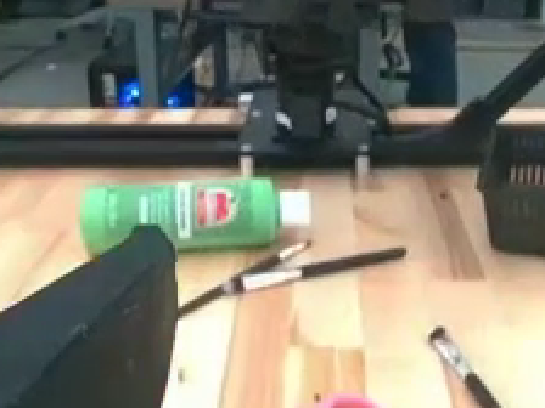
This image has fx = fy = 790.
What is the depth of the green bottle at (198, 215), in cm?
56.2
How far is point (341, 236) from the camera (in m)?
0.599
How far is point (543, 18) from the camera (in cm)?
388.0
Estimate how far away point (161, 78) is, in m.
2.109
